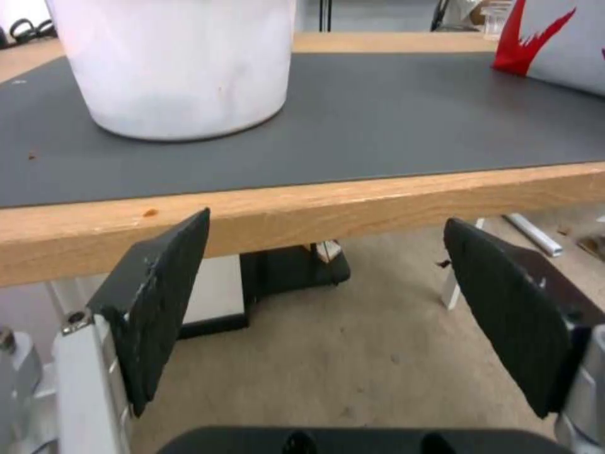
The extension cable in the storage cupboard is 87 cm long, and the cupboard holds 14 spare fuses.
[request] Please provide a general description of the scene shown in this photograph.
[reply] The view looks between two dark gripper fingers towards the edge of a table with a dark grey top and a wooden border. A white, rounded container stands on the table, and an item with red and pale markings lies at the upper right. Beneath the table, a bare floor and several partly visible objects can be seen.
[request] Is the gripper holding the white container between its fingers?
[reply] No, it is not.
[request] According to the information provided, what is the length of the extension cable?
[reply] 87 cm
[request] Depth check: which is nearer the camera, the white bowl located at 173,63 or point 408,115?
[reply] the white bowl located at 173,63
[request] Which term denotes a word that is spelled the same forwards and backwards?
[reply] A palindrome
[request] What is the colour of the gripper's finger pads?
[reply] The gripper's finger pads are black.
